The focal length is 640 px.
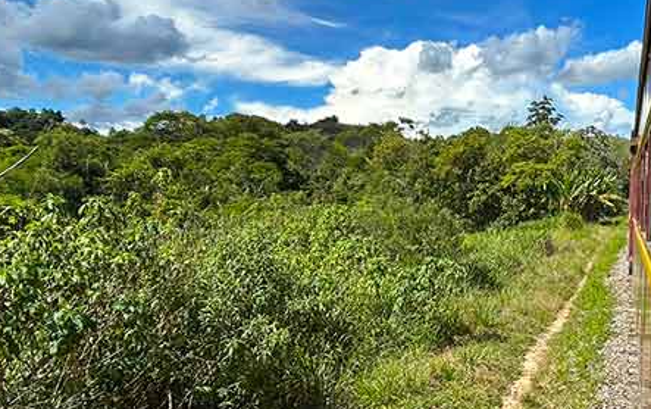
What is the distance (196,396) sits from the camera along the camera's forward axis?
184 inches

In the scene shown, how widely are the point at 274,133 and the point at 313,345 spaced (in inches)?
2006

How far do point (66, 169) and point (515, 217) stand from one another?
17935mm

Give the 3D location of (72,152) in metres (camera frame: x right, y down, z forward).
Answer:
(-9.39, -1.97, 25.02)

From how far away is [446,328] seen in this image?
8857mm

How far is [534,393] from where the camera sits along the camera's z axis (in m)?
6.68

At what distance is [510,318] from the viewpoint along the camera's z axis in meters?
9.85

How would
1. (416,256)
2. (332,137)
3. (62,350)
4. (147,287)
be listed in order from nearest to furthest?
(62,350)
(147,287)
(416,256)
(332,137)

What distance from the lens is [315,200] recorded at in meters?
19.2

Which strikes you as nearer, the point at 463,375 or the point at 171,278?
the point at 171,278

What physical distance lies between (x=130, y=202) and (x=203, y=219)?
129 cm

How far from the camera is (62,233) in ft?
12.8

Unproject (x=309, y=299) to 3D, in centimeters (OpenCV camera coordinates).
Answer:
(-13, 86, 592)

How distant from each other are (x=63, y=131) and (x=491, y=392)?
29.0 metres

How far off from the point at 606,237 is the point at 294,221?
1642cm

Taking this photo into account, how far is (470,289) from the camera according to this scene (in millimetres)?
11765

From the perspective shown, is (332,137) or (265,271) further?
(332,137)

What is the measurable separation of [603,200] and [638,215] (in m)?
21.7

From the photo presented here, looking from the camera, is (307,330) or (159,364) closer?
(159,364)

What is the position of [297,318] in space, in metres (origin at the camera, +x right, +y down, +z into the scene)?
(-0.23, 1.01, 5.79)

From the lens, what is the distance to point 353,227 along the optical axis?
39.6 ft

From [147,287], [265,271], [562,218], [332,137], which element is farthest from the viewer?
[332,137]

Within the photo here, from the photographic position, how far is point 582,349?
8.10m
